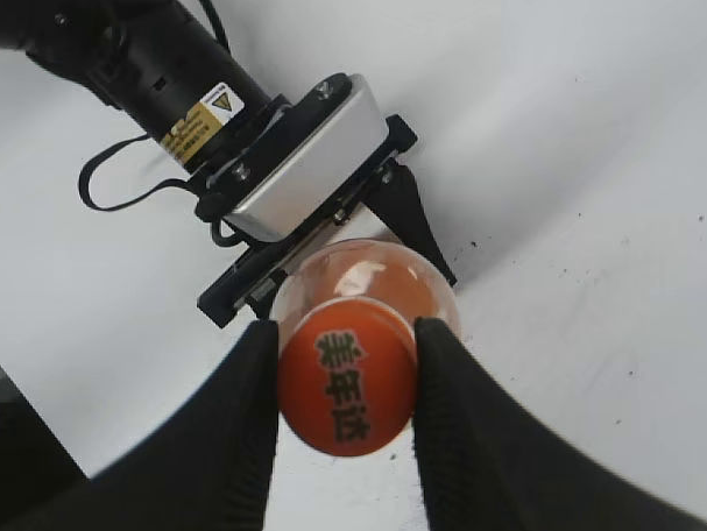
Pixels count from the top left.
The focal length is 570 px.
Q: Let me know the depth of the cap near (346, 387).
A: Roughly 11.0 centimetres.
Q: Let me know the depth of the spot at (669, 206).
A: Roughly 33.2 centimetres.
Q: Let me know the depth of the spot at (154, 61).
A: Roughly 25.0 centimetres.
